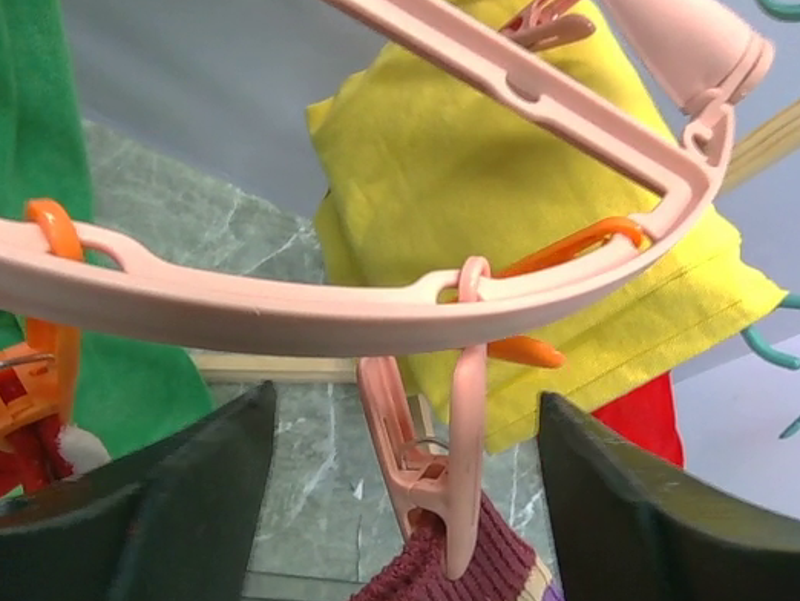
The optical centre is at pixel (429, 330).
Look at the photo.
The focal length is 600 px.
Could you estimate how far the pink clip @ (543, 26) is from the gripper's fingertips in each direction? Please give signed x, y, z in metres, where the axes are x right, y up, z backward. (0.060, 0.163, -0.137)
